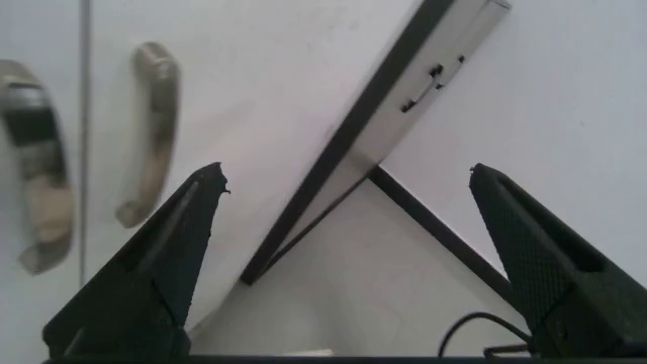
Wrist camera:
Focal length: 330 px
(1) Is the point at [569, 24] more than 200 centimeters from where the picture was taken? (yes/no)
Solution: No.
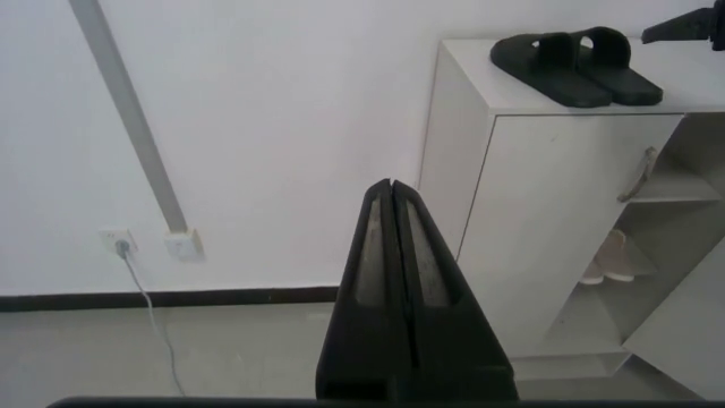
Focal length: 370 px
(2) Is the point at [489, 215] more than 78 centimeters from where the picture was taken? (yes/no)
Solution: No.
